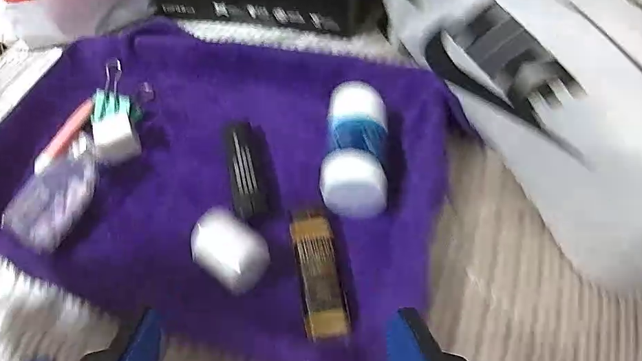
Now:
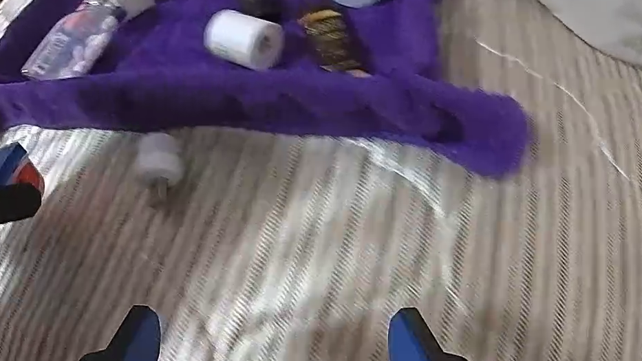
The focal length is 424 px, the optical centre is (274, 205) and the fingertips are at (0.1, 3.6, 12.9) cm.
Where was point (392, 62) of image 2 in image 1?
[377, 299]
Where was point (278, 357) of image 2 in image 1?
out of view
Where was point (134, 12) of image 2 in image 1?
[119, 159]
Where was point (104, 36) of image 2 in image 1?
[85, 190]
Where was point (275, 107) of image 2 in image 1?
[251, 338]
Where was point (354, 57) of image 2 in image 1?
[338, 294]
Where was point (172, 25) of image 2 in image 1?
[159, 192]
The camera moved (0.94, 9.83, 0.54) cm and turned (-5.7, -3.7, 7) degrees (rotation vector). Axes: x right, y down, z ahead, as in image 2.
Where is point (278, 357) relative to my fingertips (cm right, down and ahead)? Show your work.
In image 1: out of view, so can't triangulate
Estimated depth ~ 16.0 cm
Right of the camera ~ 0.2 cm
Down from the camera ~ 6.0 cm
From the fingertips = (right, down, depth) - fingertips = (0.2, 6.0, 16.0) - (0.1, 3.6, 12.9) = (0.1, 2.4, 3.1) cm
Between the fingers? no
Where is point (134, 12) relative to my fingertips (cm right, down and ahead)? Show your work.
In image 1: (119, 159)
Lens distortion: too large to triangulate
Estimated depth ~ 28.7 cm
Right of the camera ~ -10.7 cm
Down from the camera ~ -14.8 cm
From the fingertips = (right, down, depth) - fingertips = (-10.7, -14.8, 28.7) - (0.1, 3.6, 12.9) = (-10.8, -18.4, 15.8) cm
Between the fingers? no
